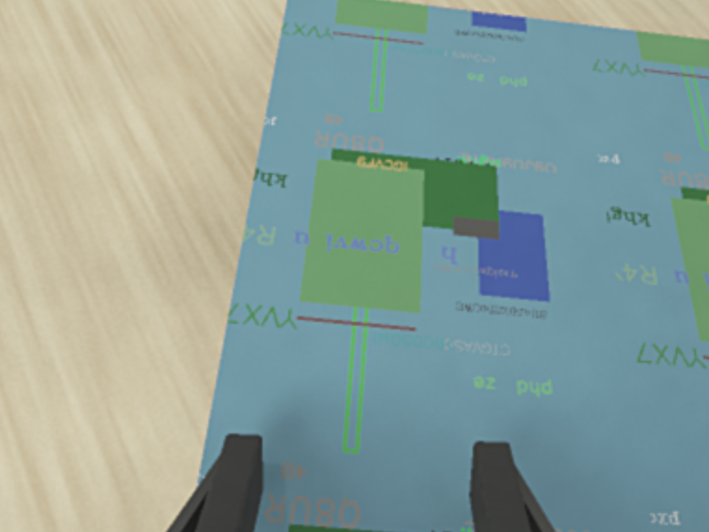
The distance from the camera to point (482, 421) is 15.8 cm.
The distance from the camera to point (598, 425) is 16.0 cm.
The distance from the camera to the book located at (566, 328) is 17.0 cm.
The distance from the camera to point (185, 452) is 16.1 cm.
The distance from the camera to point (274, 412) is 15.6 cm.
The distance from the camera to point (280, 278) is 17.1 cm.
